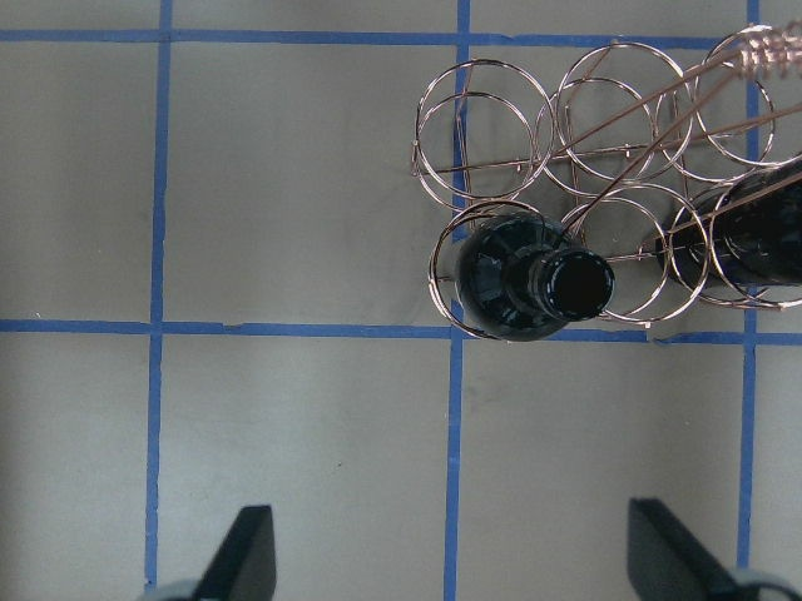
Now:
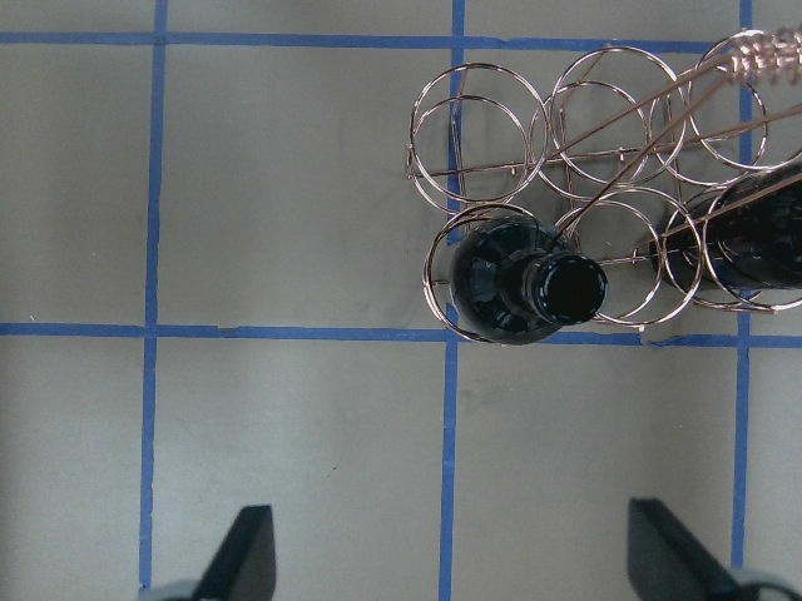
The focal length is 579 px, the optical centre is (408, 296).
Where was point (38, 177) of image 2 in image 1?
[44, 174]
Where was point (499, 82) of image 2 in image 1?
[505, 78]
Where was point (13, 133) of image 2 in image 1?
[19, 130]
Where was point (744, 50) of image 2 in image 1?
[754, 44]
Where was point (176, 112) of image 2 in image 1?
[181, 109]
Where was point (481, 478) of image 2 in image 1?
[486, 476]
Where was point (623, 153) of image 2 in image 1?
[629, 149]
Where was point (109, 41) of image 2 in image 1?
[115, 39]
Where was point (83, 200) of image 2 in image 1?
[89, 198]
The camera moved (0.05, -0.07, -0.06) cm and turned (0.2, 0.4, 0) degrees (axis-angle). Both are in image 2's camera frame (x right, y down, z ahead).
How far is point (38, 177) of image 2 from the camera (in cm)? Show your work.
Match in image 1: (44, 174)
Lens distortion: small
With the camera's turn undone = (44, 174) rotated by (-0.2, -0.4, 0) degrees = (39, 176)
Parallax in x = 39 - 38 = 1 px, too small to triangulate
Depth: about 47.0 cm
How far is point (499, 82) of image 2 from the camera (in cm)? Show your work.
Match in image 1: (505, 78)
Lens distortion: small
With the camera's turn undone = (505, 78) rotated by (-0.2, -0.4, 0) degrees = (501, 81)
Parallax in x = 501 - 499 = 2 px, too small to triangulate
Depth: about 47.0 cm
